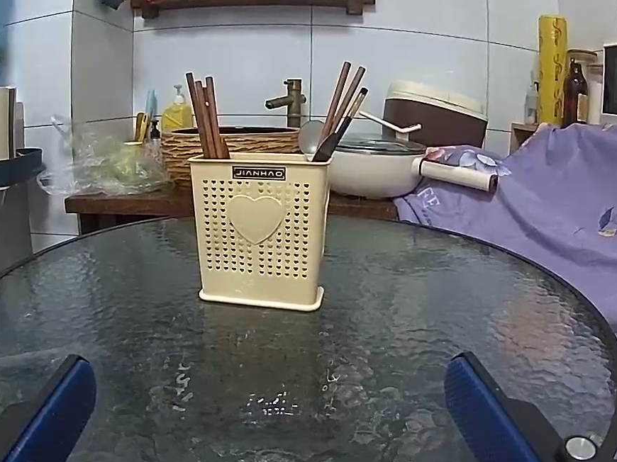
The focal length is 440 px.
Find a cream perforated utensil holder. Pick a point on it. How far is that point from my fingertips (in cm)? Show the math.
Where the fingertips would meet: at (272, 350), depth ≈ 12.9 cm
Cream perforated utensil holder: at (259, 205), depth ≈ 42.8 cm
Ahead = object depth − fingertip depth = 42.8 − 12.9 = 29.9 cm
Right of the fingertips ≈ -1.0 cm
Down from the fingertips ≈ -6.0 cm
Total distance = √(ahead² + right² + down²) = √(29.9² + (-1.0)² + (-6.0)²) = 30.5 cm
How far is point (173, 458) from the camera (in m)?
0.245
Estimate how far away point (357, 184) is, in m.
0.955
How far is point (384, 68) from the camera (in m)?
1.282
